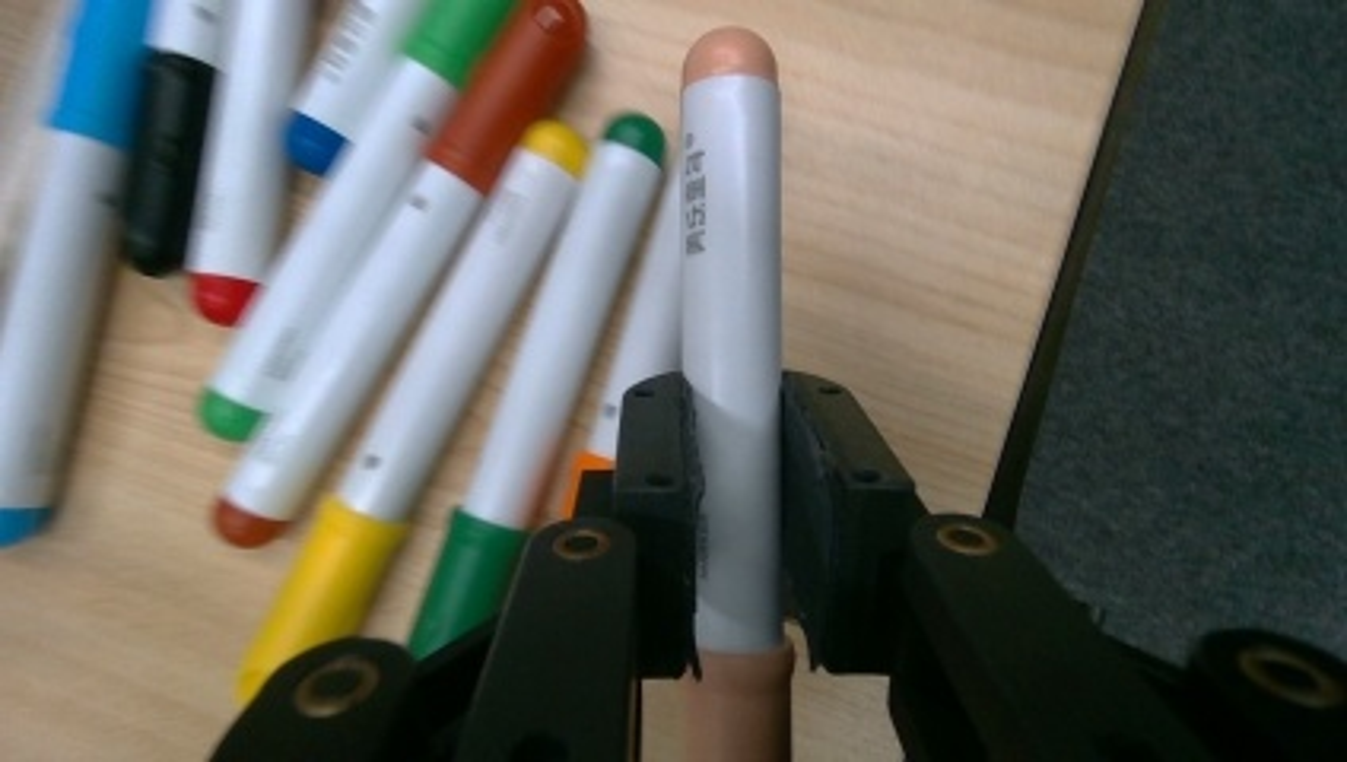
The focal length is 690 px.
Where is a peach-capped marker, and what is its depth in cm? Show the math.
Position in the image: (732, 96)
Edge pixels: (692, 395), (775, 394)
Size in pixels = sqrt((775 - 692)**2 + (395 - 394)**2) = 83 px
Physical size ~ 1.1 cm
Distance from the camera = focal length * physical size / size in pixels = 690 * 1.1 / 83 = 9.1 cm
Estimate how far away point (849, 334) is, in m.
0.15
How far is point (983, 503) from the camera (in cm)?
14.7
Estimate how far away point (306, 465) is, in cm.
14.3
